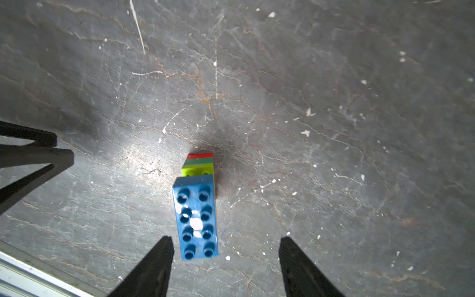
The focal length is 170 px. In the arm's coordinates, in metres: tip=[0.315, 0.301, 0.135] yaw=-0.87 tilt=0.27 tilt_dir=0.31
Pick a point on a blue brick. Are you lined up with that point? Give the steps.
Blue brick: at (193, 189)
Where the gripper would land: (220, 168)
Gap right in the picture ≈ -0.025 m
Gap up in the picture ≈ 0.013 m (measured parallel to the ground, though from here the point appears below the landing spot)
Picture right, in the arm's axes = (cos(yaw), sin(yaw)) = (cos(-0.87), sin(-0.87)) = (0.645, -0.764)
Picture up, in the arm's axes = (-sin(yaw), cos(yaw)) = (0.764, 0.645)
Move = gap right × picture right + gap up × picture up = -0.025 × (0.645, -0.764) + 0.013 × (0.764, 0.645) = (-0.006, 0.027) m
Goal = tip + move = (0.315, 0.301) + (-0.006, 0.027) = (0.309, 0.328) m
Distance to move = √((-0.006)² + 0.027²) = 0.028 m
Lined up (within 0.02 m)? 0.028 ≥ 0.02, so no
